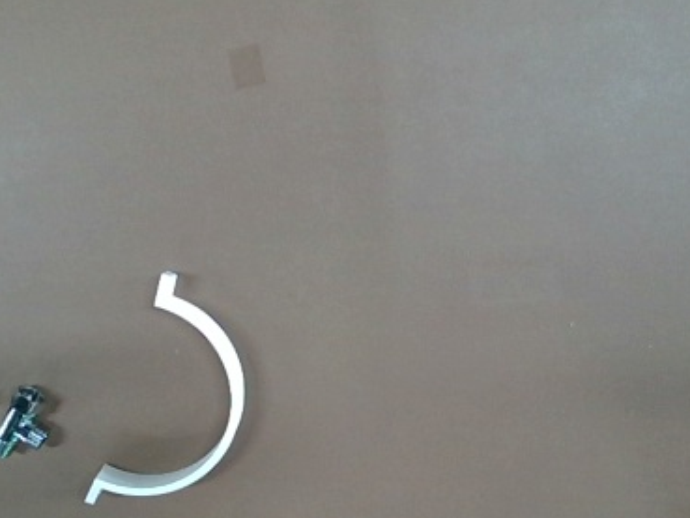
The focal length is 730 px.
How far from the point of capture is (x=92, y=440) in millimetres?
564

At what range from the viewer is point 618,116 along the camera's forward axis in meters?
0.552

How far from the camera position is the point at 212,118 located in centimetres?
54.7

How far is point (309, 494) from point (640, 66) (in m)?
0.410

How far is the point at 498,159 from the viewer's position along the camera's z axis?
0.553 meters

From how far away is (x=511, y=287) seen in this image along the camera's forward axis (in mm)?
560

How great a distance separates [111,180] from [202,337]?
5.50 inches

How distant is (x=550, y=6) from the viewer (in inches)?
21.46

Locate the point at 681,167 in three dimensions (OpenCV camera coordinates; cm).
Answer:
(24.9, -6.7, 55.5)

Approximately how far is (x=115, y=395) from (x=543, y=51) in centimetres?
41.8

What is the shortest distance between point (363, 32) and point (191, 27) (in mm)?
128

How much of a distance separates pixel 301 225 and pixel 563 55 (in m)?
0.229

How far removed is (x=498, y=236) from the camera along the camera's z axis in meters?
0.557

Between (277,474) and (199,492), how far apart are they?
6.6cm

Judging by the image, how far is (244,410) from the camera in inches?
22.20

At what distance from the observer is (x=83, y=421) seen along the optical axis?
56.3 centimetres

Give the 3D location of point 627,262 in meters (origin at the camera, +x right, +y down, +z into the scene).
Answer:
(0.212, 0.003, 0.560)

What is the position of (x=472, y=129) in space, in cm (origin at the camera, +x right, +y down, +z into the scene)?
(9.4, -9.5, 55.1)
